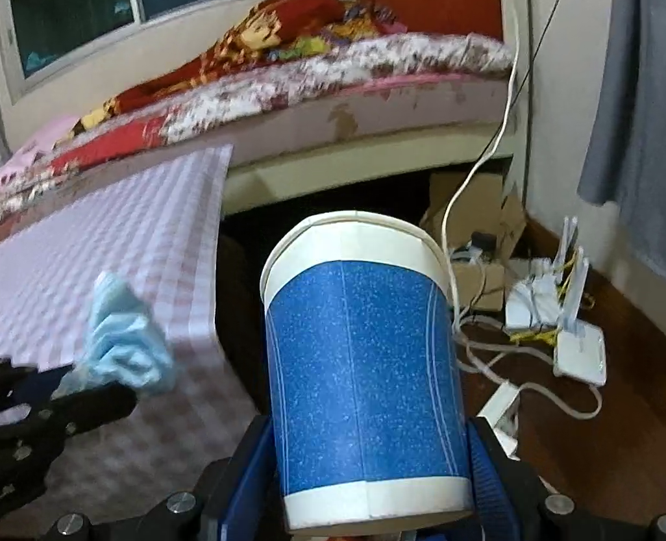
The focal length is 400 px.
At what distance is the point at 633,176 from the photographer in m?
0.45

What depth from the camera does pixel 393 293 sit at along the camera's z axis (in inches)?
4.17

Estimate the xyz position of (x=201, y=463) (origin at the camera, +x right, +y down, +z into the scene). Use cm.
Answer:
(-12.6, 17.4, 32.6)

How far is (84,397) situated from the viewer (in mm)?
143

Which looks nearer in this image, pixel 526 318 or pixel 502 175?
pixel 526 318

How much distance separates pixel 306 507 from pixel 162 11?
241.7 centimetres

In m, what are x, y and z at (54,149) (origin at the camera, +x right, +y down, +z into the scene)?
(-1.093, -0.508, 1.237)

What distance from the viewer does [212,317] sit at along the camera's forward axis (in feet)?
0.88

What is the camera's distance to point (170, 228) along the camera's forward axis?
0.39 meters

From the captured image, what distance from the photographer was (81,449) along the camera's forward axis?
0.28 metres

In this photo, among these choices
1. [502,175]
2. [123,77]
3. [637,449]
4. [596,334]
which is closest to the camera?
[637,449]

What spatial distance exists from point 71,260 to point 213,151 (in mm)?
347

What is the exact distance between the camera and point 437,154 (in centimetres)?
87.2

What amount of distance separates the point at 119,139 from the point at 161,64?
1.48m

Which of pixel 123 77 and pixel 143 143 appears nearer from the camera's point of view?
pixel 143 143

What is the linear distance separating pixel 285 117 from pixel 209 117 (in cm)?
15.0

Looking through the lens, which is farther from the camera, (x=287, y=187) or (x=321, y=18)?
(x=321, y=18)

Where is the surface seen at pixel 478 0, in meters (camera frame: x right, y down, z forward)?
(0.349, -0.714, 0.811)

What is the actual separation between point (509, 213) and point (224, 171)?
0.59 metres

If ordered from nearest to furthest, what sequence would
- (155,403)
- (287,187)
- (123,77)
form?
(155,403) → (287,187) → (123,77)

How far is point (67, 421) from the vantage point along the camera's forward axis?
0.13 m

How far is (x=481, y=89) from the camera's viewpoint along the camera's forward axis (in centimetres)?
79.2

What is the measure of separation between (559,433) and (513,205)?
0.49 meters
